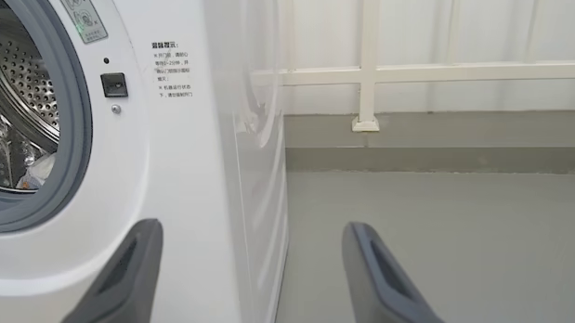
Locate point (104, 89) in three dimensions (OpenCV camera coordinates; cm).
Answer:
(-16.1, -6.4, 38.8)

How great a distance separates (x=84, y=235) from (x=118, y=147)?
12.1cm

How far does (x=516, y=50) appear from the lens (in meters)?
1.148

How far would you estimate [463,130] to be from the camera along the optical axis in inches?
46.14

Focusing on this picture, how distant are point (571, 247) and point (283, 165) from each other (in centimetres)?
55.0

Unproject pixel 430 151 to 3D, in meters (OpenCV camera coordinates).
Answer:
(0.334, -0.023, 1.105)

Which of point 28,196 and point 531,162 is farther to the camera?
point 531,162

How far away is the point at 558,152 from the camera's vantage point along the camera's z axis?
3.575 feet

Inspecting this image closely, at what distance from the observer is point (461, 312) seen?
73.9 centimetres

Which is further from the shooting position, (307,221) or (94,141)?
(307,221)

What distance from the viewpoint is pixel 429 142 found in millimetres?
1117

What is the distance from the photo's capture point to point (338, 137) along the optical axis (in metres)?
1.142

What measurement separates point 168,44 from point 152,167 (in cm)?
11.4

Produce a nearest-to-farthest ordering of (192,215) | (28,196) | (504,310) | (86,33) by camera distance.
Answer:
(86,33) < (192,215) < (28,196) < (504,310)

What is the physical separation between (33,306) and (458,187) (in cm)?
88.0

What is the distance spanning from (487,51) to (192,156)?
0.983m

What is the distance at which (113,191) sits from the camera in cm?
43.6

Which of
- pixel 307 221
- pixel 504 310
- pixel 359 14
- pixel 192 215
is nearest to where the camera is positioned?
pixel 192 215

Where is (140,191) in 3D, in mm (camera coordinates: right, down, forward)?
(-139, 29, 422)

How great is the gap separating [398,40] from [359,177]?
354 millimetres

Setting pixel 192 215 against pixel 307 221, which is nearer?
pixel 192 215

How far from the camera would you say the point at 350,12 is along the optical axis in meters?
1.099

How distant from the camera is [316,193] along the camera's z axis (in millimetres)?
1047
